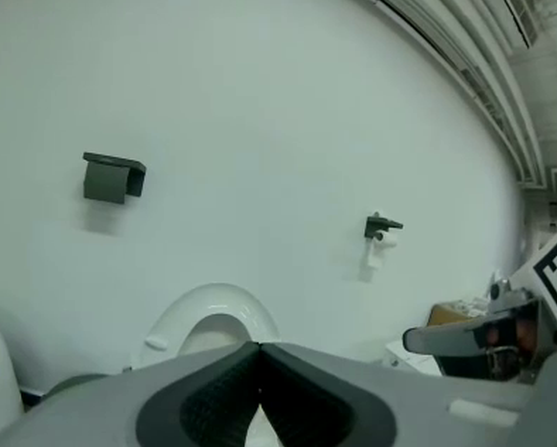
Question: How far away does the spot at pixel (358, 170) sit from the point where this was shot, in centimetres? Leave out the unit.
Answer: 99.8

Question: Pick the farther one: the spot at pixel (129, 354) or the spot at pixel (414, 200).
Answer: spot at pixel (414, 200)

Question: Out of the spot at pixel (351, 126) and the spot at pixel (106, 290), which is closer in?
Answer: spot at pixel (106, 290)

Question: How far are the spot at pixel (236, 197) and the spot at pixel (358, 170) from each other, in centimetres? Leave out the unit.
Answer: 60.4

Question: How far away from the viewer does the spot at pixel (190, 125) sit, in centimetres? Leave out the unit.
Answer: 68.8

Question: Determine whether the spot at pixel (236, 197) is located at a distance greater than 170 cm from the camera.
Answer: No

